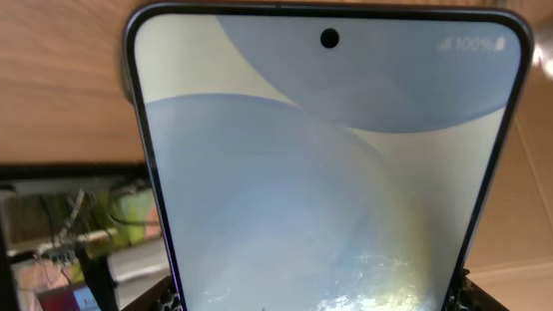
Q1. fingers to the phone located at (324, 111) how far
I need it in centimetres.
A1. 5.7 centimetres away.

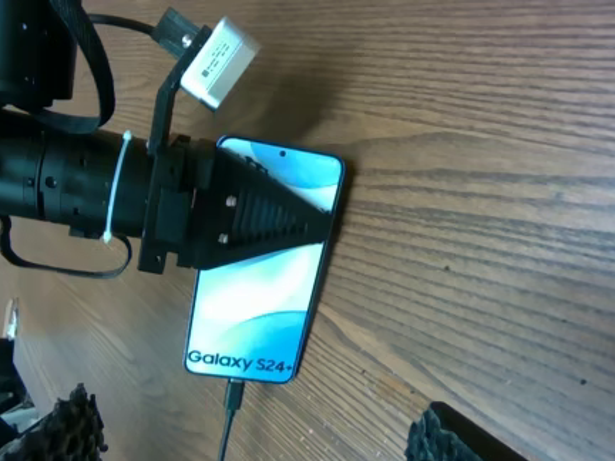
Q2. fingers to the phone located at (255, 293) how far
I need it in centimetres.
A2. 20.3 centimetres away.

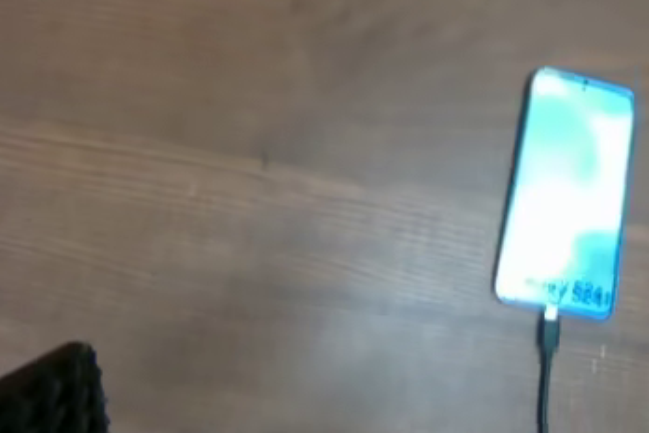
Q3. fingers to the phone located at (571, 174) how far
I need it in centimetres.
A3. 32.3 centimetres away.

